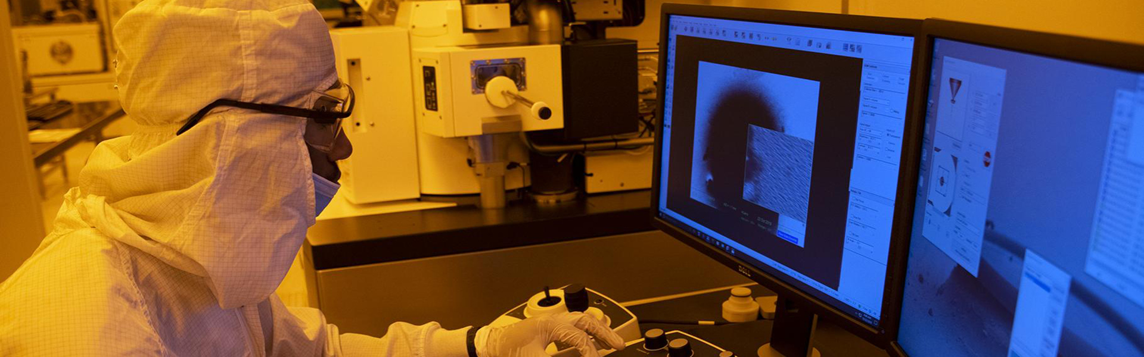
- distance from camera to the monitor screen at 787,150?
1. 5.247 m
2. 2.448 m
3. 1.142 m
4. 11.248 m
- 3. 1.142 m
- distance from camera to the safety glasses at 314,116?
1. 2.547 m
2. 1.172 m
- 2. 1.172 m
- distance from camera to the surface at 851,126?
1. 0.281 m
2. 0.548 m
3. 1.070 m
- 3. 1.070 m
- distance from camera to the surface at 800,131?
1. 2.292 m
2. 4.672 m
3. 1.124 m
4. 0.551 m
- 3. 1.124 m
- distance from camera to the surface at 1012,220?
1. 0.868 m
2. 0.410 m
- 1. 0.868 m
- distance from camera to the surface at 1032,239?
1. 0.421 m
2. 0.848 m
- 2. 0.848 m
